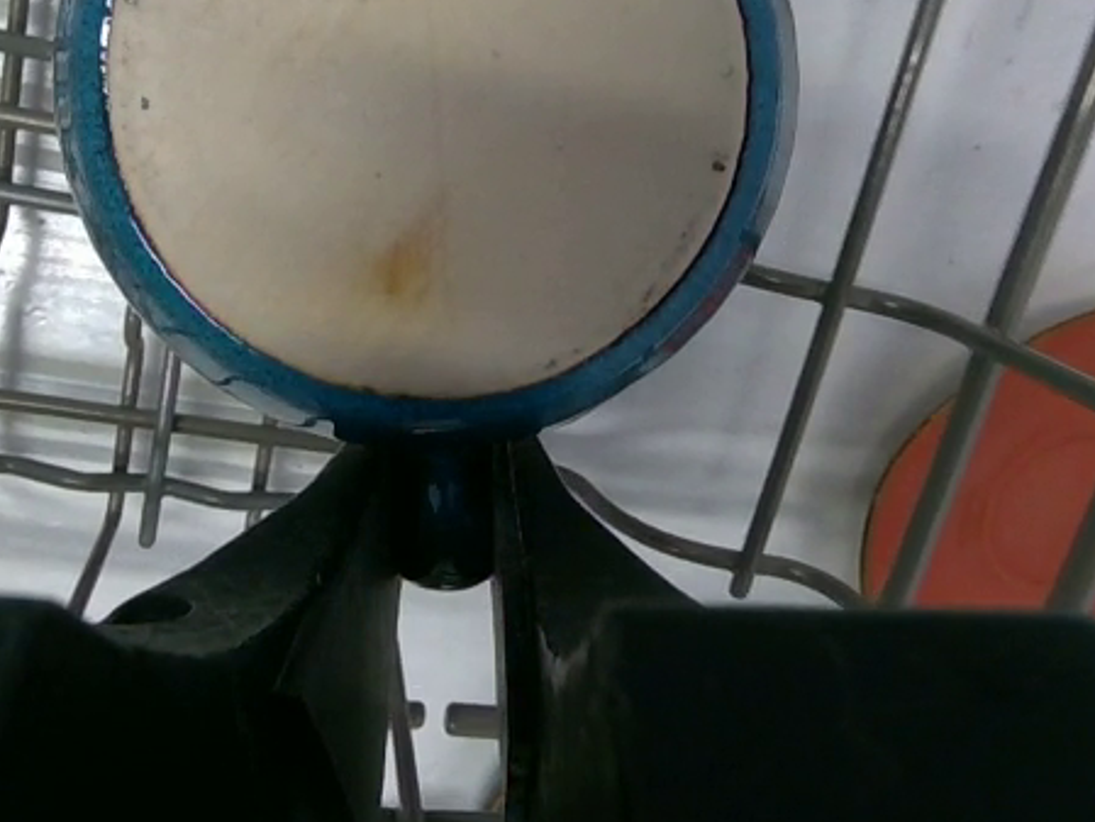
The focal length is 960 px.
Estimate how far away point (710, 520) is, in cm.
23.6
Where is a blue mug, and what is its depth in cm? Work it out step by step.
Pixel: (428, 71)
Opposite edges: (57, 82), (796, 82)
Span in the image = 796 - 57 = 739 px
Actual span ~ 7.5 cm
Distance from the camera = focal length * actual span / span in the image = 960 * 7.5 / 739 = 9.7 cm
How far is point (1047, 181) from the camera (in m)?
0.213
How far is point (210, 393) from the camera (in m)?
0.204
